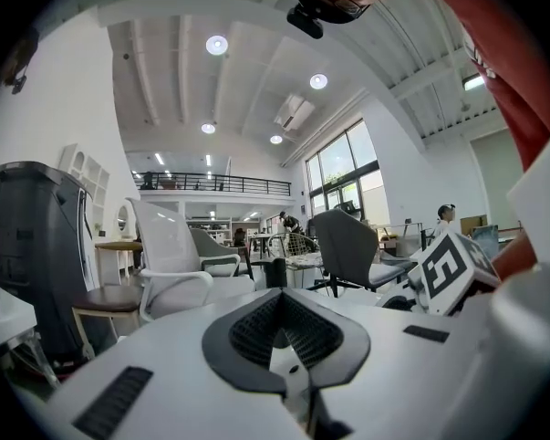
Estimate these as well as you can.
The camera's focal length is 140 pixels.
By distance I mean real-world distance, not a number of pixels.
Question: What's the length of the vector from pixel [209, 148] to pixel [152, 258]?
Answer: 5.66 meters

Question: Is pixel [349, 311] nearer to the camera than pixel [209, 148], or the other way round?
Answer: pixel [349, 311]

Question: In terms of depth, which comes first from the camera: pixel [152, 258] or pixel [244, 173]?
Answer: pixel [152, 258]

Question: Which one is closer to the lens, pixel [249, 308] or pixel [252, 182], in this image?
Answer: pixel [249, 308]

